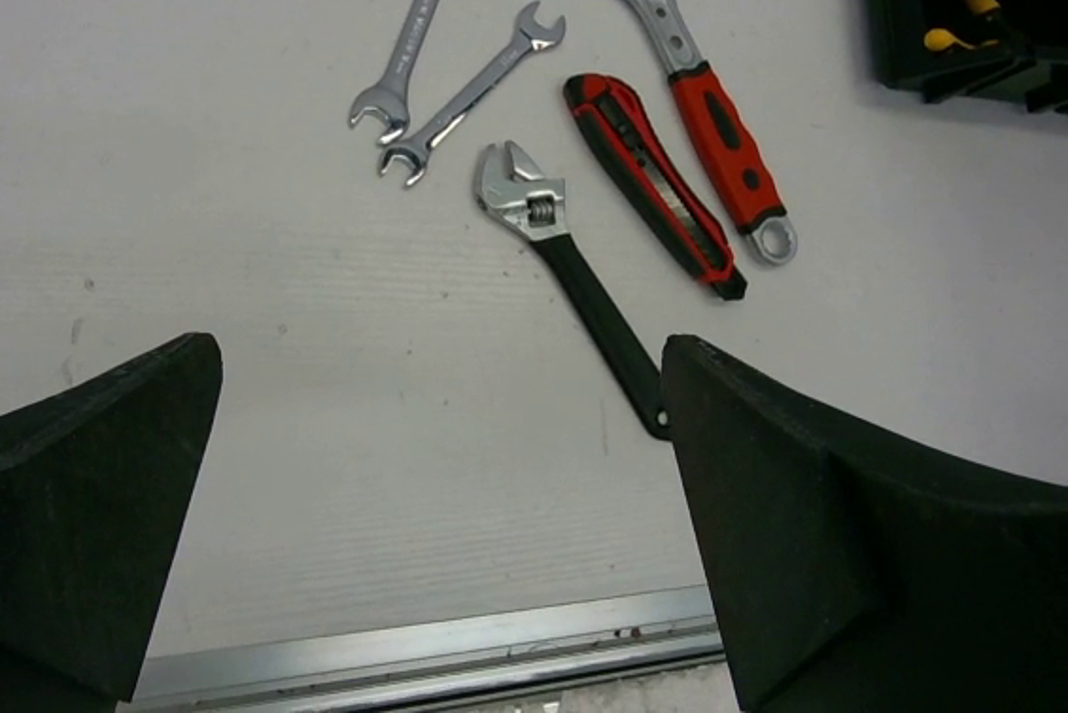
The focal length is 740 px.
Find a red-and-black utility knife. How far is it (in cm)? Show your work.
Pixel: (607, 108)
Edge pixels: (584, 76), (726, 300)
Apparent size = sqrt((726 - 584)^2 + (300 - 76)^2) = 265 px
True size: about 15.3 cm
Distance from the camera = focal length * true size / apparent size = 740 * 15.3 / 265 = 42.7 cm
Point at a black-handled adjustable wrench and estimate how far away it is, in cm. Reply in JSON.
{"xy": [515, 193], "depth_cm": 40.3}
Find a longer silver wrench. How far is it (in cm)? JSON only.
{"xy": [384, 99], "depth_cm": 40.1}
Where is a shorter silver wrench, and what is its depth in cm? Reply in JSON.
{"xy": [532, 36], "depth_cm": 43.3}
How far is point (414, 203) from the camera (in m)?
0.398
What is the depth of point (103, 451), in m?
0.104
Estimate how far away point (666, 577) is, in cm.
39.9
